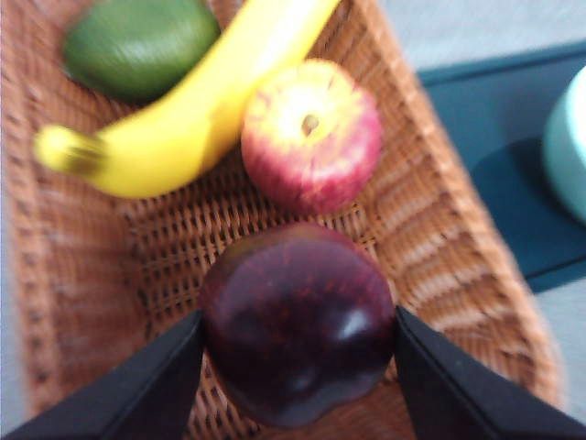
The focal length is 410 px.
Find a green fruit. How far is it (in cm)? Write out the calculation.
Location: (140, 44)
Edge pixels: (61, 52), (206, 52)
Size in pixels = 206 − 61 = 145 px
True size ≈ 7.7 cm
Distance from the camera = focal length × true size / size in pixels = 410 × 7.7 / 145 = 21.8 cm
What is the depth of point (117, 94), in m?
0.228
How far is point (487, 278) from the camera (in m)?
0.183
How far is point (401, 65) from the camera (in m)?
0.222
